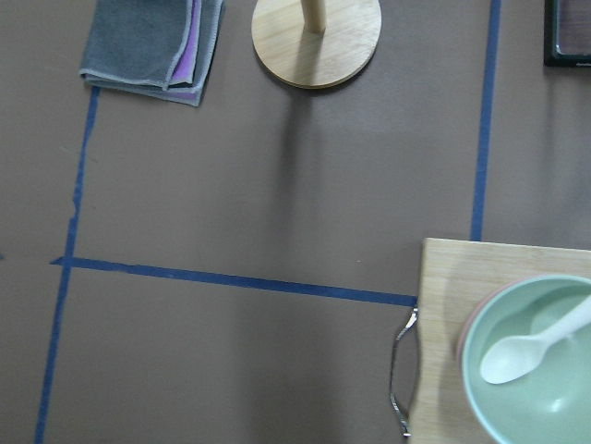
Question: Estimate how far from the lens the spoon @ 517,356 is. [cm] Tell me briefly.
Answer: Measured from the camera, the spoon @ 517,356 is 34.1 cm away.

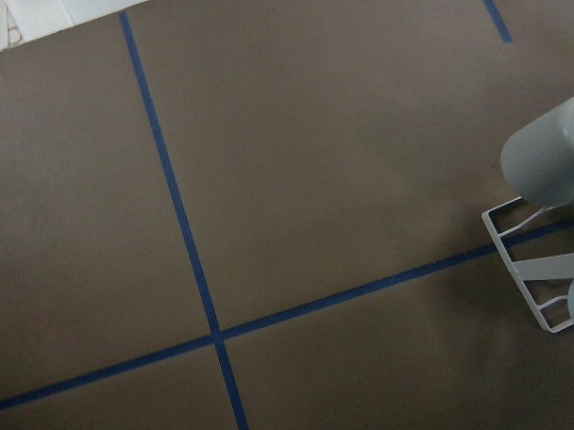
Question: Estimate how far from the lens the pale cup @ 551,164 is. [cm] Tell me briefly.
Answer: Measured from the camera, the pale cup @ 551,164 is 32.8 cm away.

